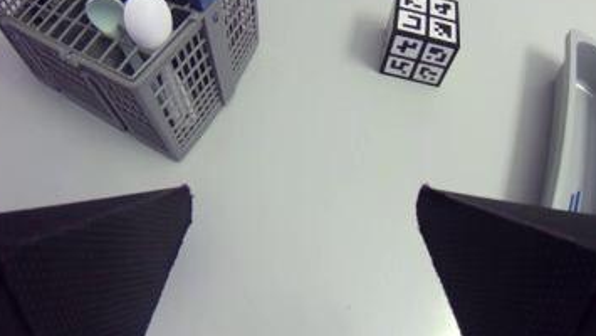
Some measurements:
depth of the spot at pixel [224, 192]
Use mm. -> 298 mm
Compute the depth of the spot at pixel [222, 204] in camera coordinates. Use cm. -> 29.4 cm
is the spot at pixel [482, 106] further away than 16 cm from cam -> yes
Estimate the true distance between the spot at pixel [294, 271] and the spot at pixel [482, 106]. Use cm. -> 22.8 cm
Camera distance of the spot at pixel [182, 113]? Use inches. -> 10.5 in
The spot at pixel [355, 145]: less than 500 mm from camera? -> yes
